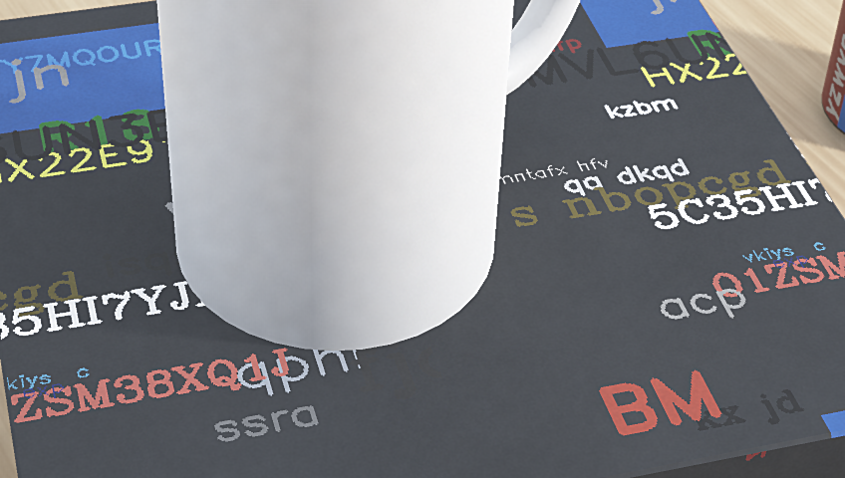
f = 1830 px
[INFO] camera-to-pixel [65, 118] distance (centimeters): 42.8
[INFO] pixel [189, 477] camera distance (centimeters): 34.9
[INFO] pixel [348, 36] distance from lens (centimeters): 32.2
